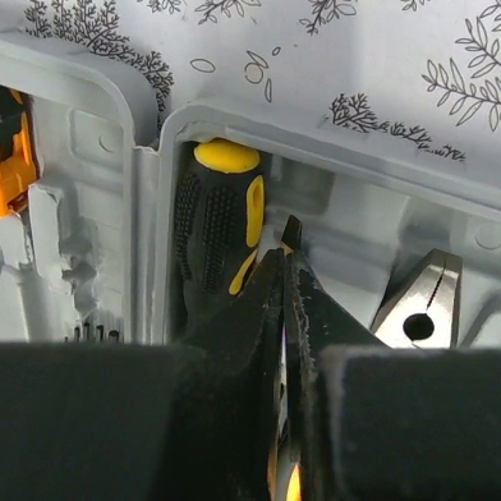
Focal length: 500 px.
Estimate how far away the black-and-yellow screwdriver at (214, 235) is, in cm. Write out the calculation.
Physical span ≈ 2.6 cm
Edges: (175, 235), (260, 235)
Apparent span = 260 - 175 = 85 px
Depth = focal length × physical span / apparent span = 500 × 2.6 / 85 = 15.3 cm
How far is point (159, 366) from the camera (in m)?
0.034
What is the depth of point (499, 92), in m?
0.126
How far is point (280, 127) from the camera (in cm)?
13.2
